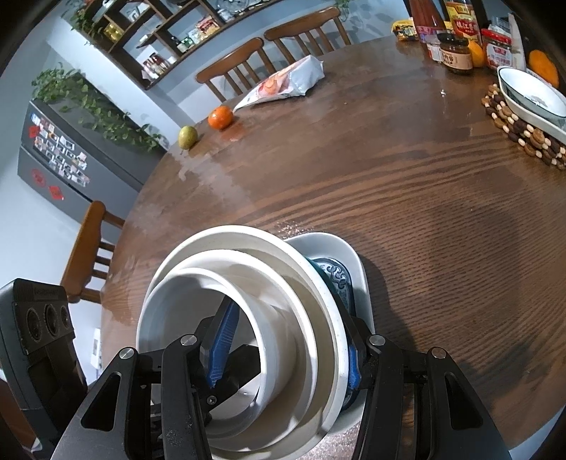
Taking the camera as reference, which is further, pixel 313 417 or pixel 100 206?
pixel 100 206

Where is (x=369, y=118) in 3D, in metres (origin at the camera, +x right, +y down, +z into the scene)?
(0.111, -0.155, 0.227)

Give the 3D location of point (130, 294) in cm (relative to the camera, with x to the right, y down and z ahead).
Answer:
(-28.6, 9.9, 33.2)

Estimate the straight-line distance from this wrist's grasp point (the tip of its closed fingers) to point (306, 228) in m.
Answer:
0.09

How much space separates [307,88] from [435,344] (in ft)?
1.36

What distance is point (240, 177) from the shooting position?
298mm

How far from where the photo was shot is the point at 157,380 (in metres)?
0.06

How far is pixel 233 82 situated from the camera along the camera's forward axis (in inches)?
38.21

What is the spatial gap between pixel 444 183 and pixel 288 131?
23.1 cm

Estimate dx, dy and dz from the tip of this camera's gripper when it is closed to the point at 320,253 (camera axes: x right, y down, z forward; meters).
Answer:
(0.029, -0.028, 0.034)

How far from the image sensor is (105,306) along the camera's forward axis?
0.39 metres

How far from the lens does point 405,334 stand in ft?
0.38

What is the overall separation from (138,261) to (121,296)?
8.9 cm

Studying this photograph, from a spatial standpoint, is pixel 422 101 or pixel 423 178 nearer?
pixel 423 178

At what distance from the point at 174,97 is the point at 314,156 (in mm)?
1491

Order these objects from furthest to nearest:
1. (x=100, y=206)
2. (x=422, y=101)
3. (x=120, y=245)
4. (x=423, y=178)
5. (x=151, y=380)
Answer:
1. (x=100, y=206)
2. (x=120, y=245)
3. (x=422, y=101)
4. (x=423, y=178)
5. (x=151, y=380)

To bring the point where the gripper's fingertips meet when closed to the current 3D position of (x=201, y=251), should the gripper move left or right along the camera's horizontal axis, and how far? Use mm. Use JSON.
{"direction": "left", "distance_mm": 50}

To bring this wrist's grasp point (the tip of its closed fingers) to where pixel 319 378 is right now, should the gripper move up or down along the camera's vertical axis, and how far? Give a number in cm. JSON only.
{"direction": "down", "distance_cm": 2.3}

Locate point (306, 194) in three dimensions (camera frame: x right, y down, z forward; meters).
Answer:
(0.026, -0.048, 0.218)

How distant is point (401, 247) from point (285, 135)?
236 millimetres

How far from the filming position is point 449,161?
14.9cm

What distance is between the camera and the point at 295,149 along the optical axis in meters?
0.27

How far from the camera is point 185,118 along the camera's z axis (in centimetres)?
126.6

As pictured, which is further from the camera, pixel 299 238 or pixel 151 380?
pixel 299 238

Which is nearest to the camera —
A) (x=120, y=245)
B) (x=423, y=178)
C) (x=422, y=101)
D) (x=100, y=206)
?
(x=423, y=178)

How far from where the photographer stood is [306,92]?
0.34 meters

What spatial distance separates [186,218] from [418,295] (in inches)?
12.95
